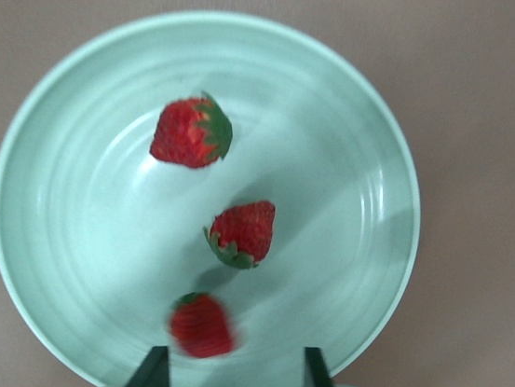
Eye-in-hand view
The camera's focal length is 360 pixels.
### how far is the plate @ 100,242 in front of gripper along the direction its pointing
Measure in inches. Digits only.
0.9

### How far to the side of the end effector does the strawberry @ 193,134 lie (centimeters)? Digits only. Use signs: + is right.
-1.7

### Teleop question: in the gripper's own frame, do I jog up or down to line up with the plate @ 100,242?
up

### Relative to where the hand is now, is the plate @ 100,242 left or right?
left

